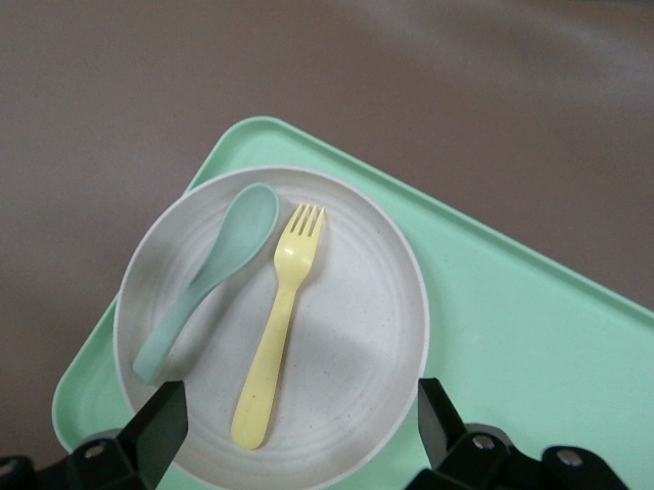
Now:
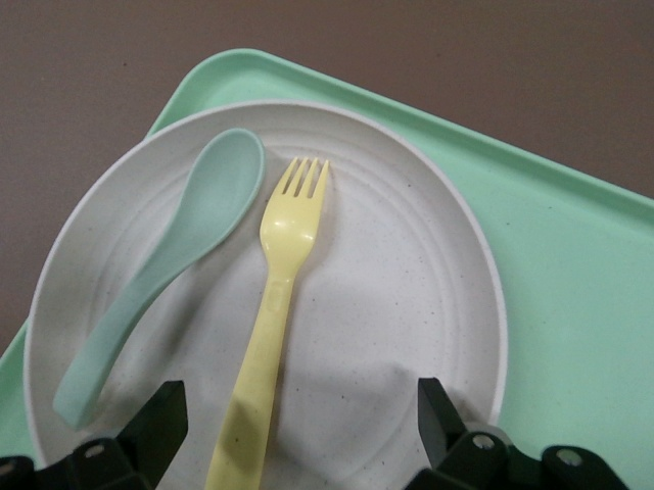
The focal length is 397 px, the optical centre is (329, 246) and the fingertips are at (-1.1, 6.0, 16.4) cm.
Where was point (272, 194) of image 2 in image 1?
[284, 230]
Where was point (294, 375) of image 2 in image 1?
[293, 356]
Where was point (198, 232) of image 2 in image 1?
[231, 254]
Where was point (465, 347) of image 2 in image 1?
[406, 344]
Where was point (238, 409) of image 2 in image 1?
[255, 376]
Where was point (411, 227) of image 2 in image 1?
[378, 259]
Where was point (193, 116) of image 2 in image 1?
[230, 173]
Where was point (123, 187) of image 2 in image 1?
[177, 219]
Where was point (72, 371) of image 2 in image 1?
[147, 344]
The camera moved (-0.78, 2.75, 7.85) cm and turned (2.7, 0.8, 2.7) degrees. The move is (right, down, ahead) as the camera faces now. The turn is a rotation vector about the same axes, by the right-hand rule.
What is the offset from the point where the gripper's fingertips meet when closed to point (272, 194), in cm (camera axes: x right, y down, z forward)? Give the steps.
In image 1: (284, 230)
Lens distortion: small
Without the rotation = (284, 230) rotated by (-2.7, -0.8, -2.7) degrees = (278, 251)
Shift in y = 251 - 194 = 57 px
Pixels from centre = 251 - 246 = 5 px
Depth = (focal length * move down - pixels from centre * move ahead) / shift = (397 * 2.75 - 5 * 7.85) / 57 = (1091.75 - 39.25) / 57 = 1052.5 / 57 = 18.5 cm
Right of the camera = (x - centre x) * depth / focal length = (272 - 329) * 18.5 / 397 = -2.7 cm
Down from the camera = (y - centre y) * depth / focal length = (194 - 246) * 18.5 / 397 = -2.4 cm
Offset = (right, down, depth) - fingertips = (-2.7, -2.4, 18.5) - (-1.1, 6.0, 16.4) = (-1.6, -8.4, 2.1) cm
If I closed now, would that point be between the fingertips? no
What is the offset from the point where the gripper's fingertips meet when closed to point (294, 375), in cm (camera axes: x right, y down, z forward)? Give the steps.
In image 1: (293, 356)
Lens distortion: small
Without the rotation = (293, 356) rotated by (-2.7, -0.8, -2.7) degrees = (293, 378)
Shift in y = 378 - 375 = 3 px, too small to triangulate
Estimated depth: about 17.1 cm
Right of the camera = (x - centre x) * depth / focal length = (294 - 329) * 17.1 / 397 = -1.5 cm
Down from the camera = (y - centre y) * depth / focal length = (375 - 246) * 17.1 / 397 = 5.6 cm
Offset = (right, down, depth) - fingertips = (-1.5, 5.6, 17.1) - (-1.1, 6.0, 16.4) = (-0.4, -0.4, 0.7) cm
If I closed now, would that point be between the fingertips? maybe
